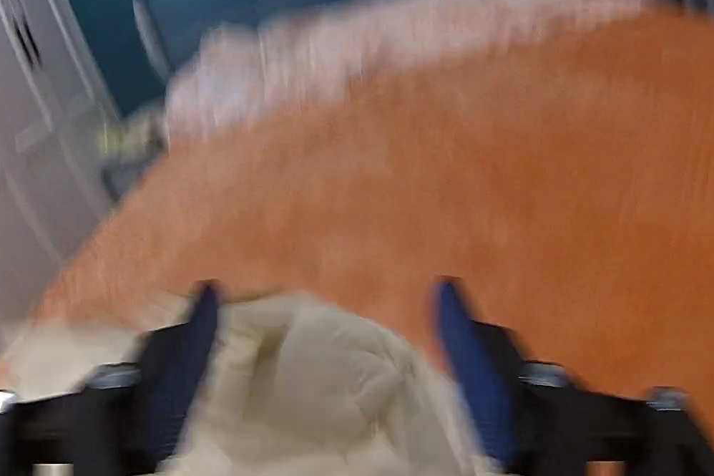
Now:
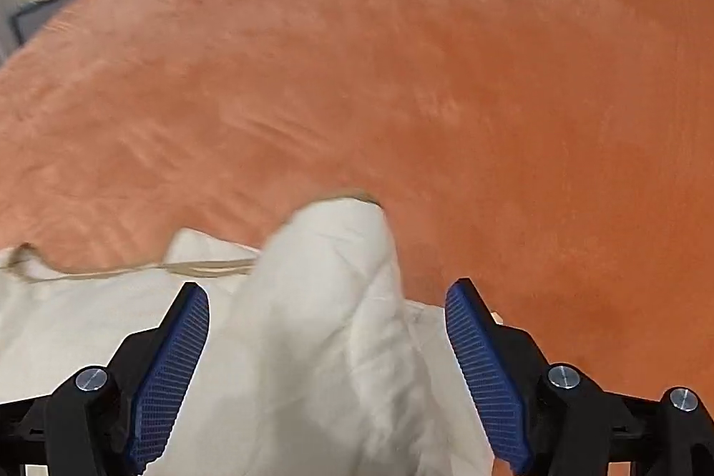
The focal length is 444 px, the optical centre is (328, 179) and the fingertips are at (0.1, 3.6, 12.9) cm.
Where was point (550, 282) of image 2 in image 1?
[582, 348]
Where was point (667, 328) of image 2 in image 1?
[678, 364]
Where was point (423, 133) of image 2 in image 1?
[480, 248]
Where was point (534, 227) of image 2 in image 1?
[570, 308]
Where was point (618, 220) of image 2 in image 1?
[637, 288]
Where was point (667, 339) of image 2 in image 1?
[678, 372]
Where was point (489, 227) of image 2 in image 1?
[534, 314]
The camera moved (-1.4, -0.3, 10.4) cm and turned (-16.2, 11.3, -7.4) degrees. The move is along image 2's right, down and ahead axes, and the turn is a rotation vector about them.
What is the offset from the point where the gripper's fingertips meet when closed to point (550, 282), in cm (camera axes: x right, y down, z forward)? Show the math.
Match in image 1: (582, 348)
Lens distortion: too large to triangulate
Estimated depth ≈ 24.4 cm
Right of the camera ≈ 13.7 cm
Down from the camera ≈ 6.4 cm
Offset = (right, down, depth) - fingertips = (13.7, 6.4, 24.4) - (0.1, 3.6, 12.9) = (13.6, 2.8, 11.5) cm
Is that point where the fingertips would close? no
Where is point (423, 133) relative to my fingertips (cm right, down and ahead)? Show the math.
Match in image 1: (480, 248)
Lens distortion: too large to triangulate
Estimated depth ≈ 37.2 cm
Right of the camera = (x - centre x) × depth / focal length = (423 - 328) × 37.2 / 444 = 8.0 cm
Down from the camera = (y - centre y) × depth / focal length = (133 - 179) × 37.2 / 444 = -3.9 cm
Offset = (right, down, depth) - fingertips = (8.0, -3.9, 37.2) - (0.1, 3.6, 12.9) = (7.9, -7.5, 24.3) cm
Is that point where the fingertips would close? no
